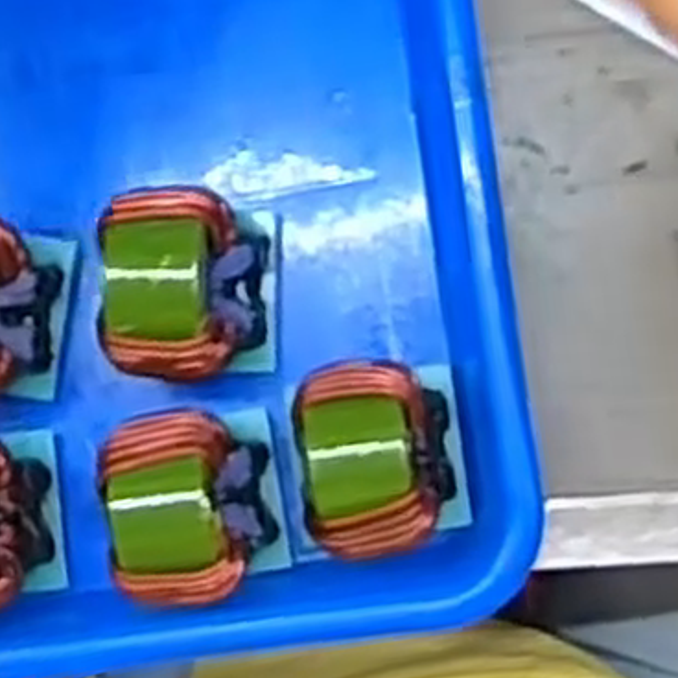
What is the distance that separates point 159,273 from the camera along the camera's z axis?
1.147ft

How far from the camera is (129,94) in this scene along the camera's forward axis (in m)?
0.413

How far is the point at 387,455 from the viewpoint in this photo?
1.109ft

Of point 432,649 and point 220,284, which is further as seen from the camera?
point 432,649

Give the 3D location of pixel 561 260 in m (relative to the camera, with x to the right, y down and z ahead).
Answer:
(0.062, -0.022, 0.391)

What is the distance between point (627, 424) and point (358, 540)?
0.091m

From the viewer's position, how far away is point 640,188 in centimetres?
38.1

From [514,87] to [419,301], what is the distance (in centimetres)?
6.3

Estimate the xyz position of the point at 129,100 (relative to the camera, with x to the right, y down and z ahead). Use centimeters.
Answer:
(-6.0, -6.8, 41.3)

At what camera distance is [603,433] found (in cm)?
39.3

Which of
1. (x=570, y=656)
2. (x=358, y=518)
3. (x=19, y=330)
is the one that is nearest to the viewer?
(x=358, y=518)

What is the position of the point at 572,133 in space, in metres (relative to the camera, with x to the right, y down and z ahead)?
(0.063, -0.055, 0.385)

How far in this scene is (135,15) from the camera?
1.362 ft

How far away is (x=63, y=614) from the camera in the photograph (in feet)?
1.290

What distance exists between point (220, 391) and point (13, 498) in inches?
2.51

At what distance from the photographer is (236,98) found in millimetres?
407

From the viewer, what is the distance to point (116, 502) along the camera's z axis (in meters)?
0.349

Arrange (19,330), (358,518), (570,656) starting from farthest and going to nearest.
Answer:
(570,656) > (19,330) > (358,518)

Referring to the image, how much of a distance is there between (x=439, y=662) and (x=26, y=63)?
241 millimetres

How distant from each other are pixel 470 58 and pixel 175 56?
3.72 inches

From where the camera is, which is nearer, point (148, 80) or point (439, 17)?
point (439, 17)

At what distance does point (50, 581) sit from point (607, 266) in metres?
0.178

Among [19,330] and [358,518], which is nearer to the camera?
[358,518]
